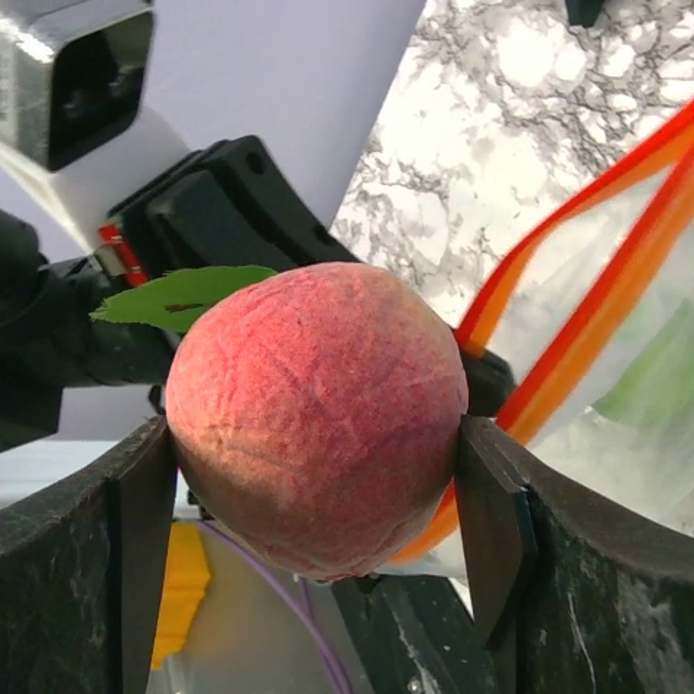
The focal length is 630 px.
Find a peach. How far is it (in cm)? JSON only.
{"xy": [317, 391], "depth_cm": 12.0}
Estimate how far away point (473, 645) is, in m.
0.422
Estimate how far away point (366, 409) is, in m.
0.121
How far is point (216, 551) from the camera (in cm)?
83.9
